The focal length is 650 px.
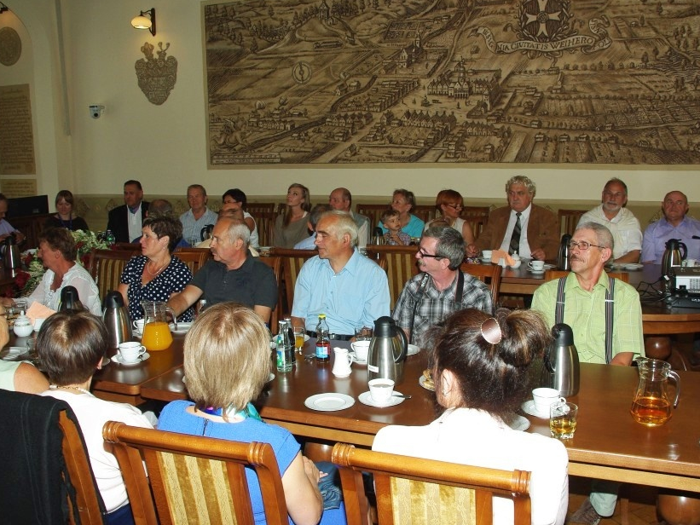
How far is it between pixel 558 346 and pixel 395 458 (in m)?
1.00

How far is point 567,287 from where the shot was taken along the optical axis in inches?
107

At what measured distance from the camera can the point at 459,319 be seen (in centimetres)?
157

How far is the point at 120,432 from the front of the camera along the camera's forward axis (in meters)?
1.39

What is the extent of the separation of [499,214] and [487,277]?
2.16m

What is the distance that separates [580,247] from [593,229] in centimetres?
12

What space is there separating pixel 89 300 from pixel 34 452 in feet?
6.33

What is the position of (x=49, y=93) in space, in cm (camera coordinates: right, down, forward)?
(-355, -200, 783)

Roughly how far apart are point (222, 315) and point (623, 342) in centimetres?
171

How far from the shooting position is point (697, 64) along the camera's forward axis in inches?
208

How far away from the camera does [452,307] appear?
9.64 ft

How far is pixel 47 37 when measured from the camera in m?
7.72

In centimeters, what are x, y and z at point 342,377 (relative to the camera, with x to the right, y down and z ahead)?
(-3, 41, 231)

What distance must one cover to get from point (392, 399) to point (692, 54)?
15.5 ft

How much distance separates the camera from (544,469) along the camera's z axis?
136 cm

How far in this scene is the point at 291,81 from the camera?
6832 mm

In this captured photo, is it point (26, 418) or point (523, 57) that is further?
point (523, 57)

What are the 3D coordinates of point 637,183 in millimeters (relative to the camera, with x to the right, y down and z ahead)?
(2508, -688, 5594)

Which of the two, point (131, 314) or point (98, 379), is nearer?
point (98, 379)

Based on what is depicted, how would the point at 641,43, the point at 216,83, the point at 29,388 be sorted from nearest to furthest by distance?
the point at 29,388 < the point at 641,43 < the point at 216,83

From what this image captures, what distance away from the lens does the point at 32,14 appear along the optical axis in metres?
7.62

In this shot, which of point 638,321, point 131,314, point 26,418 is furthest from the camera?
point 131,314

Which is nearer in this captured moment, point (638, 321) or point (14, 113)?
point (638, 321)
